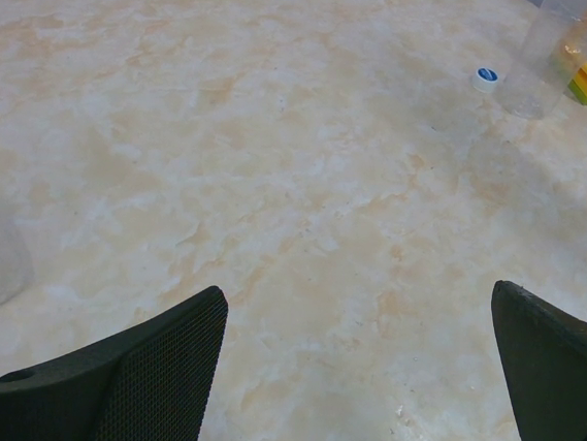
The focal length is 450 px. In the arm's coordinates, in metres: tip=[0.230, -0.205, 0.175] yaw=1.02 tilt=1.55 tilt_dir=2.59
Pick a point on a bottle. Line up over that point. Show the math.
Bottle: pixel (579, 11)
Spot straight below the gripper: (315, 429)
Gap right in the image ≈ 0.218 m
Gap up in the image ≈ 0.358 m
Image right, in the arm's axes = (cos(yaw), sin(yaw)) = (cos(1.02), sin(1.02)) = (0.523, 0.852)
Image up, in the arm's axes = (-sin(yaw), cos(yaw)) = (-0.852, 0.523)
Move = gap right · image right + gap up · image up = 0.218 · (0.523, 0.852) + 0.358 · (-0.852, 0.523) = (-0.191, 0.373) m
New position = tip + move = (0.230, -0.205) + (-0.191, 0.373) = (0.039, 0.168) m
Length of the move = √((-0.191)² + 0.373²) = 0.419 m
Already lined up (within 0.02 m)? 0.419 ≥ 0.02, so no
